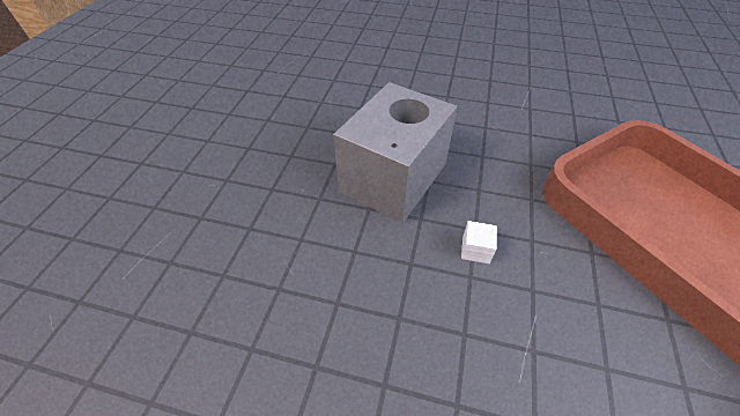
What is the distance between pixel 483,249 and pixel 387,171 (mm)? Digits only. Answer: 91
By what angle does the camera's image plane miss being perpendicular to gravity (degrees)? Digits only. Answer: 39
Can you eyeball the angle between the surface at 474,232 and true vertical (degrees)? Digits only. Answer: 90
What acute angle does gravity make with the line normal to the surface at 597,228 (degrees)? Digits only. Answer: 90
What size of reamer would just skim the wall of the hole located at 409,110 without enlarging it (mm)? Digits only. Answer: 33
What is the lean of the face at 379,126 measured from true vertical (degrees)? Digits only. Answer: 90
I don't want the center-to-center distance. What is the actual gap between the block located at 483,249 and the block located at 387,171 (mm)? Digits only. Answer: 48
